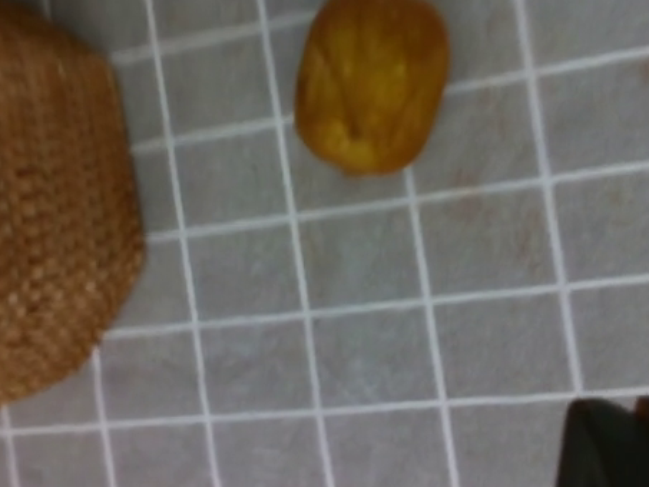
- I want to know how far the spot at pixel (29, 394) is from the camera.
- Around 13.2 inches.
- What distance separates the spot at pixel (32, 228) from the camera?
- Depth: 11.1 inches.
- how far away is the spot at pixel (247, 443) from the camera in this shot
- Estimated at 14.3 inches.
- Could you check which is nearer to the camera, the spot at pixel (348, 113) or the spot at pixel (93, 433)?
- the spot at pixel (348, 113)
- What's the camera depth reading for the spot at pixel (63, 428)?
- Its depth is about 14.7 inches.
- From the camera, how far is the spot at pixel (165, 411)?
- It's roughly 14.4 inches from the lens.
